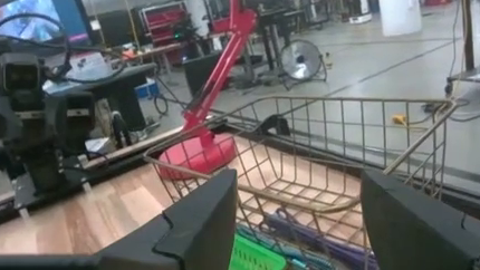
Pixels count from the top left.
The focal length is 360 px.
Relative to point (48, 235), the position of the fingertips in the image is higher.
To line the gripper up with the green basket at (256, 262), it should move 2 cm to the left and 18 cm down.
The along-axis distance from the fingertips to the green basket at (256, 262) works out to 16 cm.
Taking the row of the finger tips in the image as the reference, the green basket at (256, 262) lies below it.
